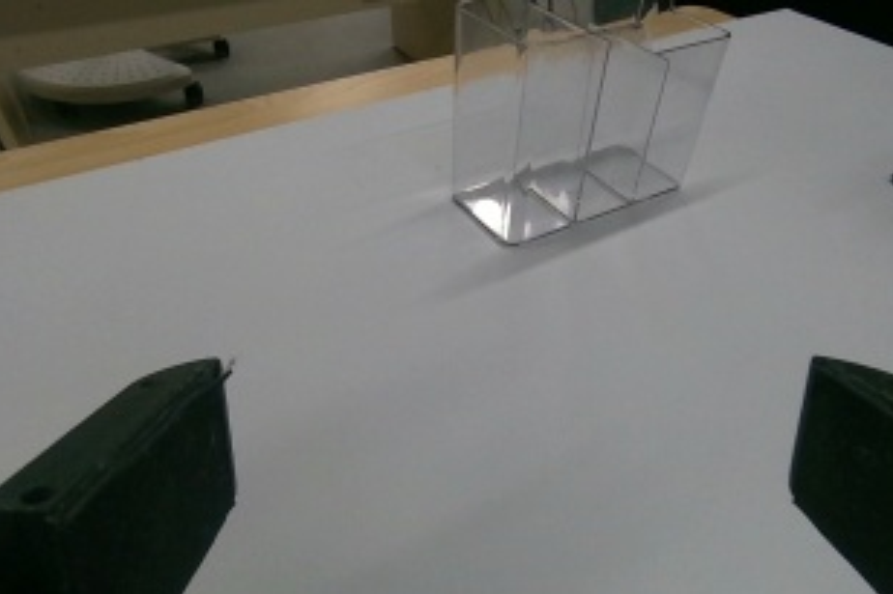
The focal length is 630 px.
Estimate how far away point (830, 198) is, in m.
0.360
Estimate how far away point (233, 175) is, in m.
0.365
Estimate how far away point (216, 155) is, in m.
0.381
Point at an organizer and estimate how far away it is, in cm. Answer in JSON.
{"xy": [584, 73], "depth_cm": 26.9}
